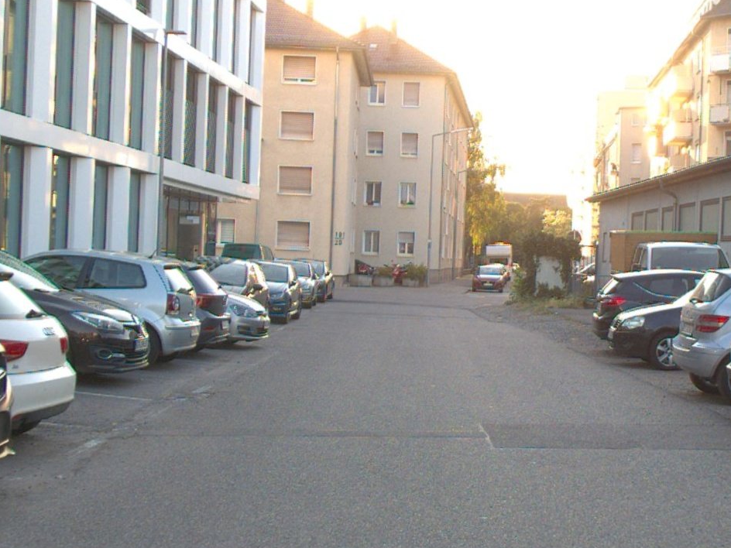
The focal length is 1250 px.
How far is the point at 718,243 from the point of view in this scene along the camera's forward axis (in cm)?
2656

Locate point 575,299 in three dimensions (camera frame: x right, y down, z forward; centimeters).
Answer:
(693, 83, 4089)

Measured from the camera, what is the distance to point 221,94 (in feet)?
140

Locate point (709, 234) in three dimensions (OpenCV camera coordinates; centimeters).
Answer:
(744, -81, 2659)

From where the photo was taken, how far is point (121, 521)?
7.53 metres

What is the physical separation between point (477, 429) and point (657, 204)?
2752cm

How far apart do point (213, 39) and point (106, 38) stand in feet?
35.2

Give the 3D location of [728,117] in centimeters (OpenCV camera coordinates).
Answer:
(2035, -840, 6883)

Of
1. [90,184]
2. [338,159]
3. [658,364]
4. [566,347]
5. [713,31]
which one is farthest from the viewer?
[713,31]

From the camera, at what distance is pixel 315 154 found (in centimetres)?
6594

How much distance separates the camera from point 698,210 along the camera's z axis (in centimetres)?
3269

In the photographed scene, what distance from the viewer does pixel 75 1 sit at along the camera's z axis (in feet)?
95.1

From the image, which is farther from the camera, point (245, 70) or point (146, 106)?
point (245, 70)

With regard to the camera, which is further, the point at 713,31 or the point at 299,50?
the point at 713,31

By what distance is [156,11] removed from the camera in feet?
114

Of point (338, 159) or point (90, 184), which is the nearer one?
point (90, 184)

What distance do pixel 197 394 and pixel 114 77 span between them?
61.9ft

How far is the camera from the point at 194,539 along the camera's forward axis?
7.04 m

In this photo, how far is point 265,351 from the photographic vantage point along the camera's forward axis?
21.3 meters

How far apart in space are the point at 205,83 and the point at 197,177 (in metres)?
2.97

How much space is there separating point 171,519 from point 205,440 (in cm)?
338

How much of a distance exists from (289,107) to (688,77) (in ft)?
88.9

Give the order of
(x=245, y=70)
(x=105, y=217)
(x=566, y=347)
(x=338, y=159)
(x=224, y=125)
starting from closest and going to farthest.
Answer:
(x=566, y=347) < (x=105, y=217) < (x=224, y=125) < (x=245, y=70) < (x=338, y=159)
